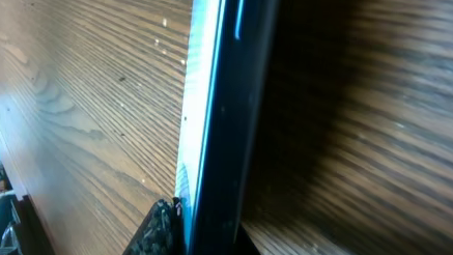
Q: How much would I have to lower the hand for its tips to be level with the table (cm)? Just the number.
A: 2.5
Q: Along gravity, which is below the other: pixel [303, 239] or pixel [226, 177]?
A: pixel [303, 239]
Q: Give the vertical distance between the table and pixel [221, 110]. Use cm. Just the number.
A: 3.8
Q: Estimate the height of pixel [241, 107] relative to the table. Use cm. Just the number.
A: 3.5
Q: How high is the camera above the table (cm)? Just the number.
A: 8.0
